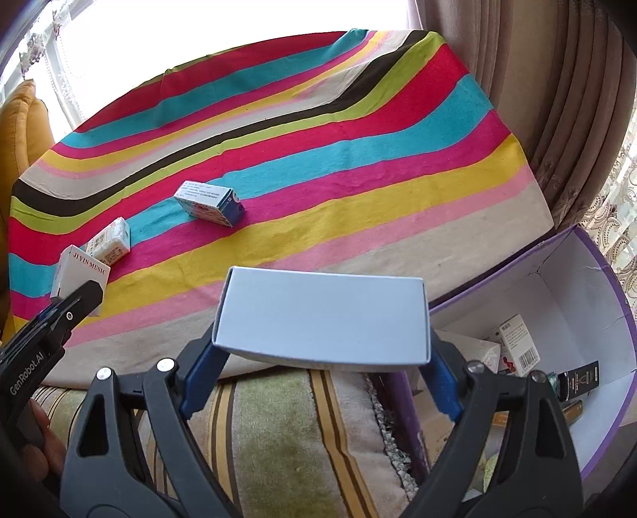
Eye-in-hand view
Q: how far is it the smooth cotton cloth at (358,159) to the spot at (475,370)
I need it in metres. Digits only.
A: 0.256
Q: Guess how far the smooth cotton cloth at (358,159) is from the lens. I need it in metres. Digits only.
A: 0.275
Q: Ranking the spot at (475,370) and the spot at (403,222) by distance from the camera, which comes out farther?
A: spot at (403,222)
